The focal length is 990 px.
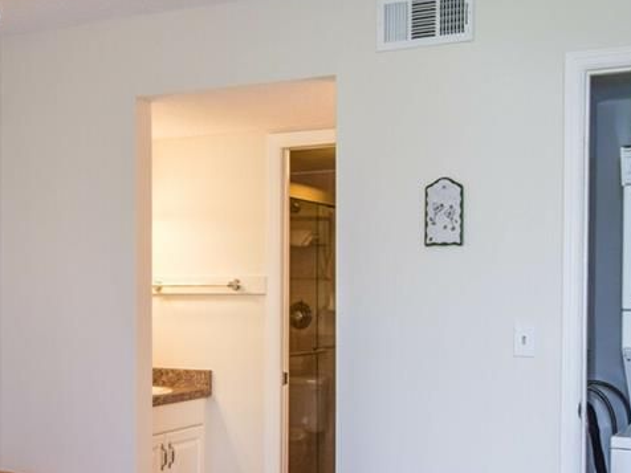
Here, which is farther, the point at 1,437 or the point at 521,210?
the point at 1,437

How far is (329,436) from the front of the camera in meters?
6.14

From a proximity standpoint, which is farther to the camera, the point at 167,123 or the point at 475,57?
the point at 167,123

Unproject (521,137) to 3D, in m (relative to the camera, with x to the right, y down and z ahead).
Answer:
(0.69, -0.33, 3.48)

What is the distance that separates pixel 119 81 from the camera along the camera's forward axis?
4.08 m

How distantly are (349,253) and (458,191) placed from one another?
45 centimetres

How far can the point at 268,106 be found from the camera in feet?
14.3

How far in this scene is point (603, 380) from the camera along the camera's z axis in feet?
14.7

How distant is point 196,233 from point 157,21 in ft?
4.52

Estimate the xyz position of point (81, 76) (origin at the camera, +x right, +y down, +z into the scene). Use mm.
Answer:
(-986, -676, 4152)

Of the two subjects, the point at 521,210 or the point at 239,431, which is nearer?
the point at 521,210

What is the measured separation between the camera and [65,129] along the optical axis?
164 inches

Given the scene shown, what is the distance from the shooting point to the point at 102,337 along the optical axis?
4047mm

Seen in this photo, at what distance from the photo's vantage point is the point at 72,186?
4147mm

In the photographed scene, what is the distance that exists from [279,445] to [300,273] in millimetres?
1205

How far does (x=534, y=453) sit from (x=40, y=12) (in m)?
2.52

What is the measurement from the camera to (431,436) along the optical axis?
11.6ft

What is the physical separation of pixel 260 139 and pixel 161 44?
1061 millimetres

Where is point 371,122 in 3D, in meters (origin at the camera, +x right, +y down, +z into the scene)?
(0.20, -0.41, 3.68)

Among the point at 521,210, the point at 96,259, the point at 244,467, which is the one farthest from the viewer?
the point at 244,467

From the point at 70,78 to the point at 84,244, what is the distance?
0.71 meters

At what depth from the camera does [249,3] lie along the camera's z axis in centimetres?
387

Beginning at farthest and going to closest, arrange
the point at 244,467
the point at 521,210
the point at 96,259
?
the point at 244,467
the point at 96,259
the point at 521,210
